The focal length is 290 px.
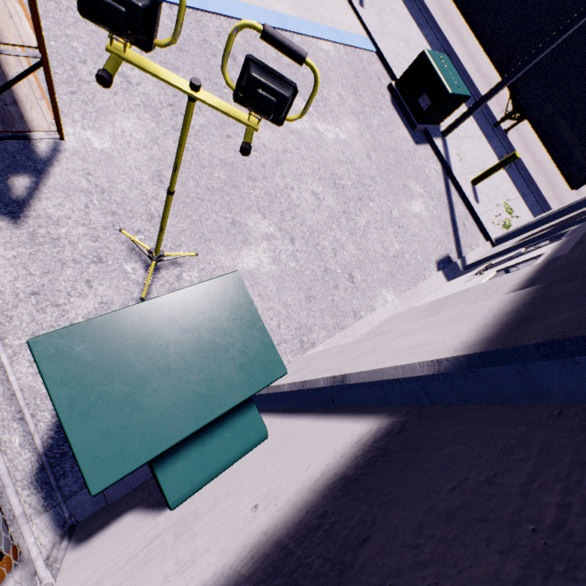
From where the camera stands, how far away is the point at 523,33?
9.73 metres

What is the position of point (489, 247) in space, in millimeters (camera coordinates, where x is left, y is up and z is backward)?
(-5315, 1227, -7930)

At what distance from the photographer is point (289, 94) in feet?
5.21

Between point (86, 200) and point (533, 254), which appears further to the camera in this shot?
point (533, 254)

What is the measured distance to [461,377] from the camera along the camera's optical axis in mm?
1285

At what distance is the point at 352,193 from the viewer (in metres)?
5.89

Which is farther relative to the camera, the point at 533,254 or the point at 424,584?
the point at 533,254

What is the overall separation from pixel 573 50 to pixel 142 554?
49.0ft

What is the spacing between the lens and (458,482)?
92cm

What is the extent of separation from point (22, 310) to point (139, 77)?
3704 millimetres

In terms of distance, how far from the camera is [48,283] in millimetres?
2977

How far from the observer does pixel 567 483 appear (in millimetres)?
745

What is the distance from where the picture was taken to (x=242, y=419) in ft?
6.86

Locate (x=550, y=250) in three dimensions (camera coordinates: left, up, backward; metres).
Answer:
(-3.64, 0.60, -4.14)

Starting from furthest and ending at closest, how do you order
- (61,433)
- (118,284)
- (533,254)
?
(533,254) → (118,284) → (61,433)

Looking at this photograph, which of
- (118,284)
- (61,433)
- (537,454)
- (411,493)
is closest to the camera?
(537,454)

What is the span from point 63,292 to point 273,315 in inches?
93.4

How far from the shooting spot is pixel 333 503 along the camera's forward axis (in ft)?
3.66

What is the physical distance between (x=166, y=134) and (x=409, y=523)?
16.4ft

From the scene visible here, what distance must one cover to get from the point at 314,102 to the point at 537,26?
30.2 ft

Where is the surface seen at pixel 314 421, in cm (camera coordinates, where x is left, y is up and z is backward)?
(-15, -89, -203)

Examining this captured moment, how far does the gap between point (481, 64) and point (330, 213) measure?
630 inches
